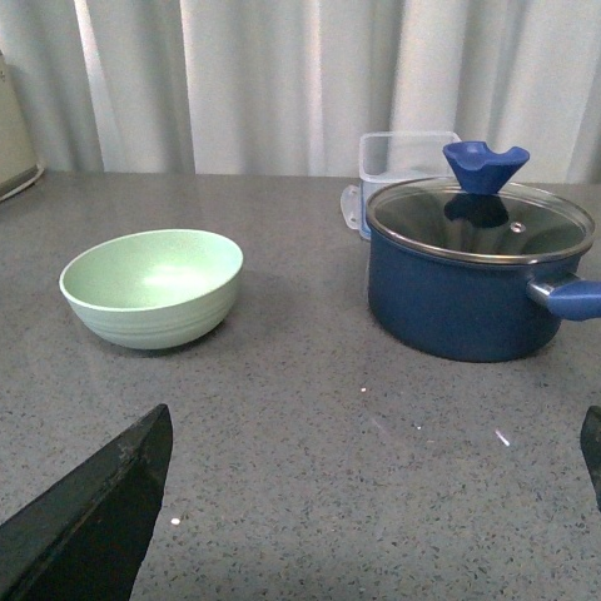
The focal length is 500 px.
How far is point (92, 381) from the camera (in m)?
0.357
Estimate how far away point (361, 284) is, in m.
0.482
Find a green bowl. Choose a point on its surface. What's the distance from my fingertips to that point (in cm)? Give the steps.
Where the fingertips would meet: pixel (365, 418), depth ≈ 10.0 cm
Green bowl: pixel (157, 288), depth ≈ 44.4 cm
Ahead = object depth − fingertip depth = 44.4 − 10.0 = 34.4 cm
Right of the fingertips ≈ -15.9 cm
Down from the fingertips ≈ -3.9 cm
Straight-line distance = √(ahead² + right² + down²) = √(34.4² + (-15.9)² + (-3.9)²) = 38.1 cm
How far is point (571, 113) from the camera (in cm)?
70.6
